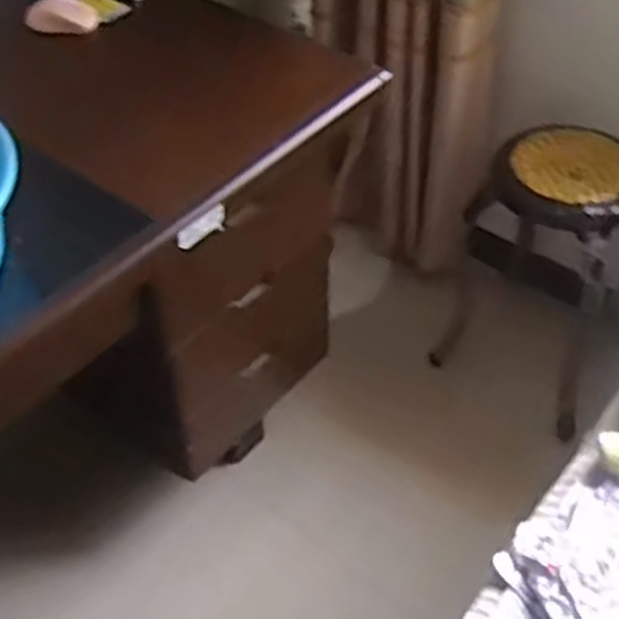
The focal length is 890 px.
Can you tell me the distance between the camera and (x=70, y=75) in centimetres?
132.2

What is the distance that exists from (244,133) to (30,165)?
332mm

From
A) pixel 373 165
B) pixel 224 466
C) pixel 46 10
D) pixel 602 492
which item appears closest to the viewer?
pixel 602 492

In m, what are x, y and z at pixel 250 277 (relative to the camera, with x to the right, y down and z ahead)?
(-0.089, -0.049, 1.327)

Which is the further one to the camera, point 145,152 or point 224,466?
point 224,466

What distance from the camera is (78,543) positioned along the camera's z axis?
1483 mm

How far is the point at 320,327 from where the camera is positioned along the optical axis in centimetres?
157.5

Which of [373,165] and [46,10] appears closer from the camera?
[46,10]

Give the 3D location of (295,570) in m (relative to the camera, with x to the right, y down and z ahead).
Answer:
(-0.025, 0.483, 1.662)

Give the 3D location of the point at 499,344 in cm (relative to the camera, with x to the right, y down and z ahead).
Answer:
(37.4, 6.8, 176.3)

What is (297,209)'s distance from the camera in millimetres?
1326

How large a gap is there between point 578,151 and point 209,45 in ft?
2.15

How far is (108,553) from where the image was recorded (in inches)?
59.92

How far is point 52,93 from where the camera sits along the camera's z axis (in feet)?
4.33

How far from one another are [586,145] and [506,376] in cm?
47.3

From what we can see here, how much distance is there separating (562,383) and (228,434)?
0.64 meters

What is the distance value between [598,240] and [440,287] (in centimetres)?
67.8

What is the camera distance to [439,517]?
5.647 feet

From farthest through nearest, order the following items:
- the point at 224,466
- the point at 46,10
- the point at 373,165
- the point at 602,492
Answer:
the point at 373,165
the point at 224,466
the point at 46,10
the point at 602,492

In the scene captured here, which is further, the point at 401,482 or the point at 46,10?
the point at 401,482

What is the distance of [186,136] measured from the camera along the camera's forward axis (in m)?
1.36

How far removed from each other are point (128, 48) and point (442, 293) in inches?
41.31

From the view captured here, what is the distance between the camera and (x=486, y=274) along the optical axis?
1781mm
